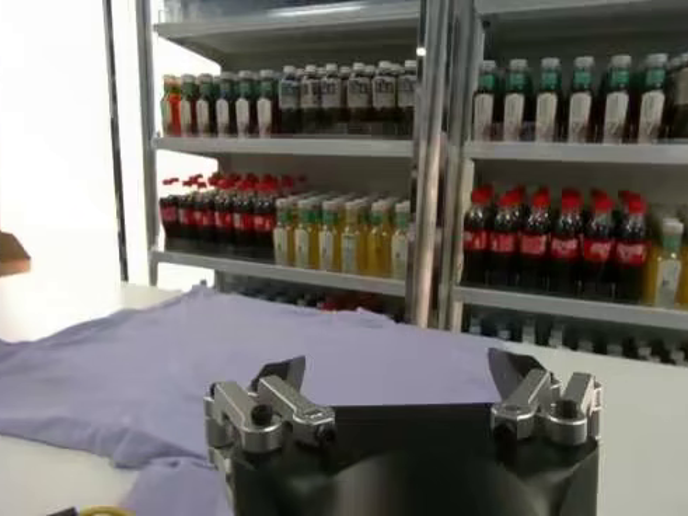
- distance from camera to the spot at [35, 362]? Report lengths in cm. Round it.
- 56 centimetres or so.
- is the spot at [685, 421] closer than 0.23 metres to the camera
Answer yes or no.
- No.
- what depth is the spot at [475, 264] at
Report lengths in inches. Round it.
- 44 inches, roughly.
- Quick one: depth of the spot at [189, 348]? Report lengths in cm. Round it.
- Approximately 59 centimetres.
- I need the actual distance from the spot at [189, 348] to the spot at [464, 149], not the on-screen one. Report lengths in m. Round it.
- 0.77 metres
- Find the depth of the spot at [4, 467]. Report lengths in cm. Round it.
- The camera is 38 centimetres from the spot at [4, 467].
